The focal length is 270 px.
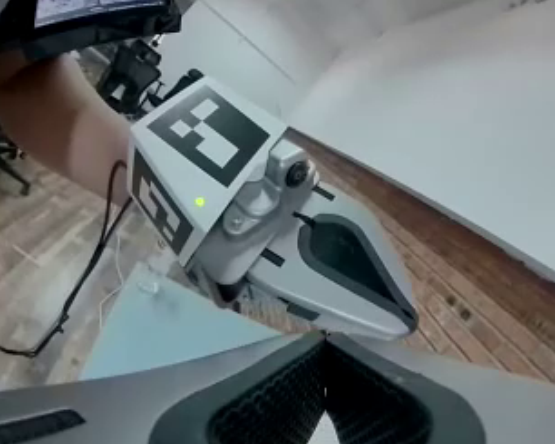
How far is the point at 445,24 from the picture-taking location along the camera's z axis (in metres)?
1.478

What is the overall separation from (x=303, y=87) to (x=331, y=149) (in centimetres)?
279.1

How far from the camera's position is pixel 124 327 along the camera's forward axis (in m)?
0.510

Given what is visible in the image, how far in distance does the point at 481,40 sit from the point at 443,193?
3.382 ft

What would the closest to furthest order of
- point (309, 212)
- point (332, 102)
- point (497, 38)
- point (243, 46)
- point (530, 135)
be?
point (309, 212) < point (530, 135) < point (497, 38) < point (332, 102) < point (243, 46)

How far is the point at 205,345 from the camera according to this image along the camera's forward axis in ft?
2.013

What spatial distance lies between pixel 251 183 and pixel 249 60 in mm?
4614

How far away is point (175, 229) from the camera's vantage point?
150mm

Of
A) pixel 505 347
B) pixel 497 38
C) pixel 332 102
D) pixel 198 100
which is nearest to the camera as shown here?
pixel 198 100

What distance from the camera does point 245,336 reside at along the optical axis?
727mm

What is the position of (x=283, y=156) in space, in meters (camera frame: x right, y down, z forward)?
(0.003, -0.036, 0.151)

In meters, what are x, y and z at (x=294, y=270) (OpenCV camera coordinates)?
(0.009, 0.028, 0.154)

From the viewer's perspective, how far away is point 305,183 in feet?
0.570

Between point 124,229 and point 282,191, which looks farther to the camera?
point 124,229

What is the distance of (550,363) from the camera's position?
0.405 m

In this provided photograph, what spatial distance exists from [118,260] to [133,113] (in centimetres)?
179.3

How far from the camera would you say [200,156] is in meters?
0.136

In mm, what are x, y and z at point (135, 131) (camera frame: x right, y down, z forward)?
(-73, -44, 130)

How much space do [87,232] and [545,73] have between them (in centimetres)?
239.5

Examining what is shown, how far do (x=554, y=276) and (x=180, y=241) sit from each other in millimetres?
723

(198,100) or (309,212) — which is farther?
(309,212)

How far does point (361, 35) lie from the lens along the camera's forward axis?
3.055 metres
